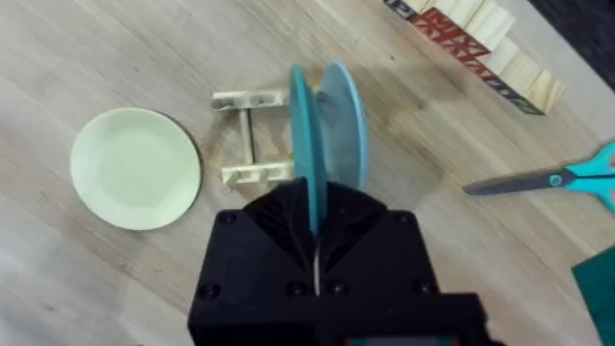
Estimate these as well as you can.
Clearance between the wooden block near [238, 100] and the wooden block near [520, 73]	18.8 cm
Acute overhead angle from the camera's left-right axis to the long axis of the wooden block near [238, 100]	5 deg
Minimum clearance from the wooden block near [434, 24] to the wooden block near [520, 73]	2.6 cm
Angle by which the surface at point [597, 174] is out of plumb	87 deg
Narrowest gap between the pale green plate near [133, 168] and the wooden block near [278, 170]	2.1 cm
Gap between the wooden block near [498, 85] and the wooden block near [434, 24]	2.8 cm
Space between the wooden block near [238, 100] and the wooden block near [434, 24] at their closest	12.5 cm
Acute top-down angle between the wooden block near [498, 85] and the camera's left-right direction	34 deg
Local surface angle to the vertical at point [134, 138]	89 deg
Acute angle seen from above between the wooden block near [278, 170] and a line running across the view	3 deg
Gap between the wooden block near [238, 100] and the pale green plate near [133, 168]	3.7 cm
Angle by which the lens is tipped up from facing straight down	12 deg
